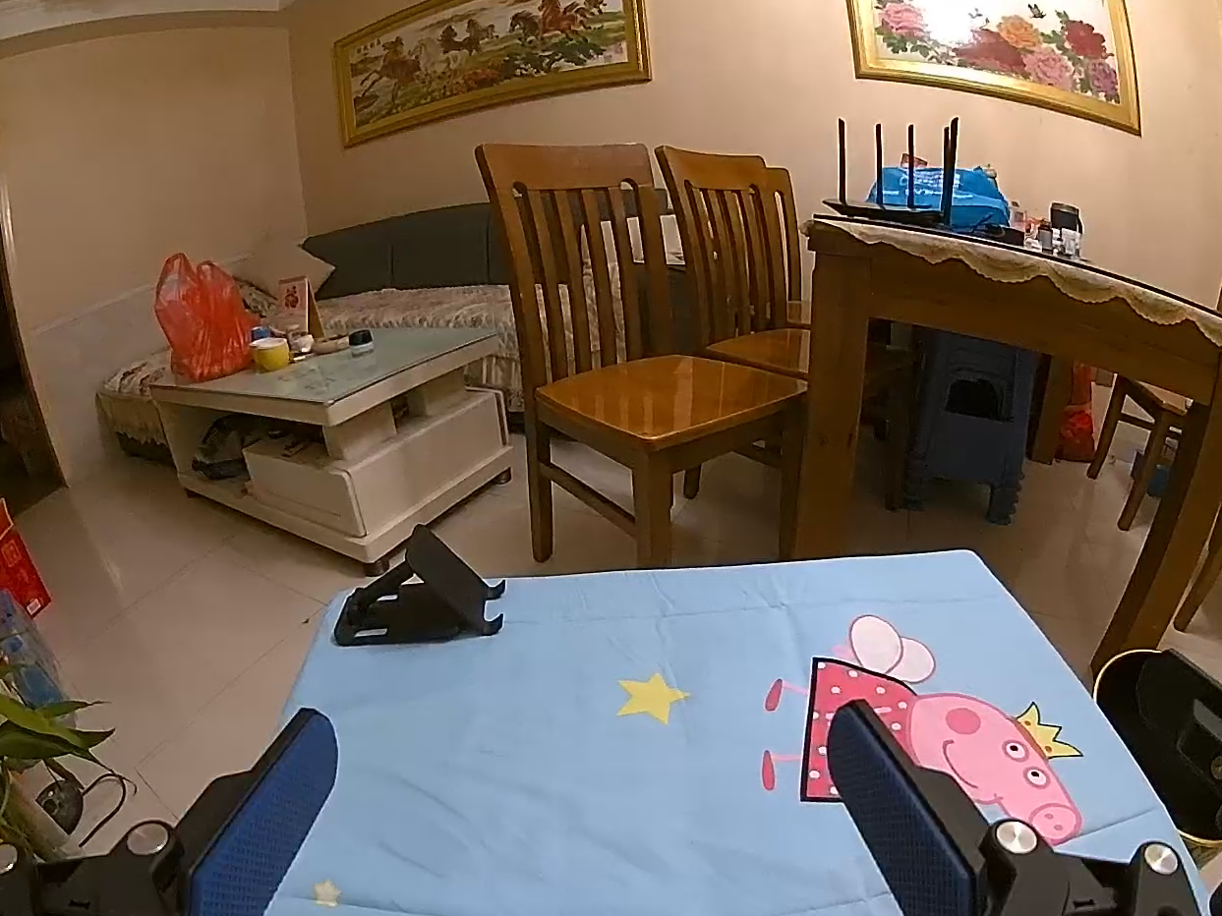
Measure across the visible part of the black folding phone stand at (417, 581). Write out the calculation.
Actual size ≈ 9.2 cm
Edges: (414, 530), (421, 642)
Size in the image = √((421 - 414)² + (642 - 530)²) = 112 px
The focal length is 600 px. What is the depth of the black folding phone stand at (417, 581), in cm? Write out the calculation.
Depth = focal length × actual size / size in the image = 600 × 9.2 / 112 = 49.3 cm
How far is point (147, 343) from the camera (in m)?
2.42
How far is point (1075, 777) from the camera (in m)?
0.29
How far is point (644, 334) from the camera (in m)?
1.30
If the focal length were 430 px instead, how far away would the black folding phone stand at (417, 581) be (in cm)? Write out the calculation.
Depth = focal length × actual size / size in the image = 430 × 9.2 / 112 = 35.3 cm
